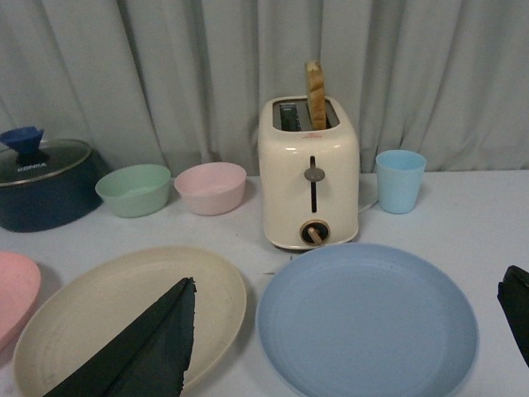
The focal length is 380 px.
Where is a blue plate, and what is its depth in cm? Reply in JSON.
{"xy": [368, 330], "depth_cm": 39.8}
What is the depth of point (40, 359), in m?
0.360
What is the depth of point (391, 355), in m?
0.371
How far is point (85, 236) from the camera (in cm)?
56.9
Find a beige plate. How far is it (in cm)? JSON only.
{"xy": [95, 306], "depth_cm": 42.8}
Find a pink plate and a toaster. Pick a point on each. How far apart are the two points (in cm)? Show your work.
Pink plate: at (20, 272), depth ≈ 47.6 cm
Toaster: at (308, 167), depth ≈ 45.5 cm
Gap across the image ≈ 39.2 cm
Depth gap = 47.6 − 45.5 = 2.1 cm
Total distance = √(gap across the image² + depth gap²) = √(39.2² + 2.1²) = 39.3 cm
